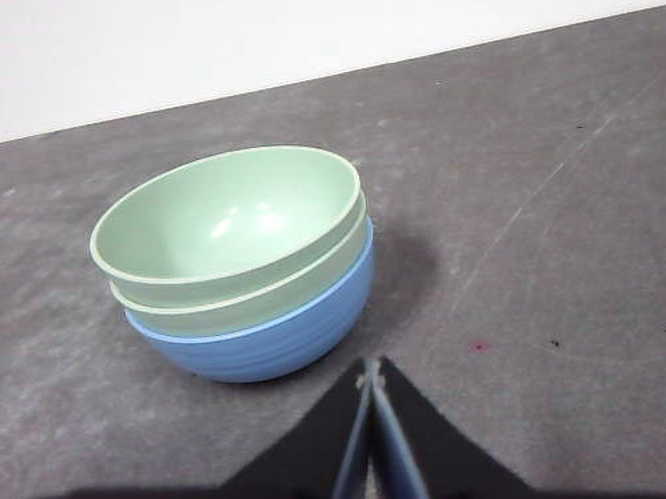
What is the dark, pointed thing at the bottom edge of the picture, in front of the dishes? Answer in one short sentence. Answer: It looks like the gripper's fingers, closed together.
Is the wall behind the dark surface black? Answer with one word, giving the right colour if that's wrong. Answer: White
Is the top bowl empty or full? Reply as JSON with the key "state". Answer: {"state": "empty"}
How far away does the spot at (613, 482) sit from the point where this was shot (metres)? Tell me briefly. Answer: About 0.223 m.
